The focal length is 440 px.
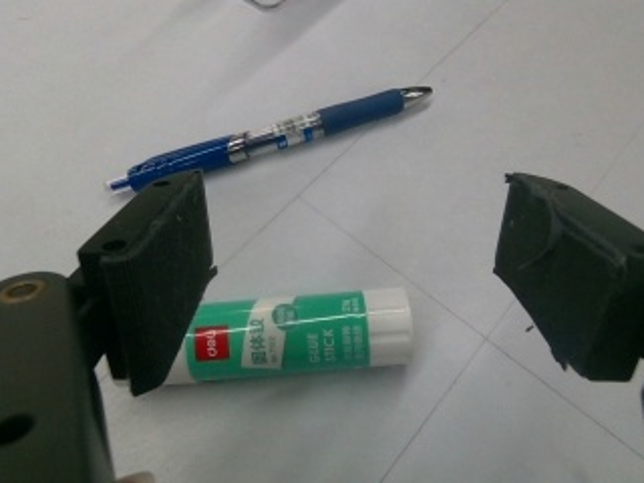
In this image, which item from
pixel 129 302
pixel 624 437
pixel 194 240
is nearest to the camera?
pixel 129 302

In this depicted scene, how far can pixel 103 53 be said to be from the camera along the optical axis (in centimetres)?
23.5

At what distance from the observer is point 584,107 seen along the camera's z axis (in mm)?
198

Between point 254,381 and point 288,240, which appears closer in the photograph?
point 254,381

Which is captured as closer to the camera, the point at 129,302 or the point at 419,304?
the point at 129,302

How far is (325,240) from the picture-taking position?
175 mm

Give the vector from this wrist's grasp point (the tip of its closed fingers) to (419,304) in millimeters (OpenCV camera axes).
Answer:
(30, 28, 53)

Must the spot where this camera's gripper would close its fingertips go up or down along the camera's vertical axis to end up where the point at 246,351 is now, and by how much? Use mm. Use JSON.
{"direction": "down", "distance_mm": 38}

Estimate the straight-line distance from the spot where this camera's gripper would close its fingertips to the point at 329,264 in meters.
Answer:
0.06

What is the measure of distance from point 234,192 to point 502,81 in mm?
138

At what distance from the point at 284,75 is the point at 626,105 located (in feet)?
0.53

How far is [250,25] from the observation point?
0.24 m

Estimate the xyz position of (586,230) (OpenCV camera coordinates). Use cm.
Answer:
(4.9, -0.2, 8.1)

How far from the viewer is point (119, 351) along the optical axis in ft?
0.26

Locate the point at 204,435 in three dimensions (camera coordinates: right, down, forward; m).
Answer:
(-0.039, 0.064, 0.144)

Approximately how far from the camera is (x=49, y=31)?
247 millimetres

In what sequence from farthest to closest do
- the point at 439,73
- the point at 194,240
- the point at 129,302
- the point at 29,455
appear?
the point at 439,73 → the point at 194,240 → the point at 129,302 → the point at 29,455

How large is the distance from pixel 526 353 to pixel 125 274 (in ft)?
0.44

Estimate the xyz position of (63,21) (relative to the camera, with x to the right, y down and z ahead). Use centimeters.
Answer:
(-14.8, -12.7, 25.0)

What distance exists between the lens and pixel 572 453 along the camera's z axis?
0.444 ft

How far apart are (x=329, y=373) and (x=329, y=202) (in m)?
0.07

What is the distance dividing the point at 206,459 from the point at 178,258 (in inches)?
3.29

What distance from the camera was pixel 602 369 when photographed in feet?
0.27

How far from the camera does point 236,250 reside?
0.576ft

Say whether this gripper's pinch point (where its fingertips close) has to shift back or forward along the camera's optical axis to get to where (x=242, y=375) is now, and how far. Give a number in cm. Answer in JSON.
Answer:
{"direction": "forward", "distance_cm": 3.1}

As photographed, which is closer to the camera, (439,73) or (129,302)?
(129,302)

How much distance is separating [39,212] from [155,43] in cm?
11.1
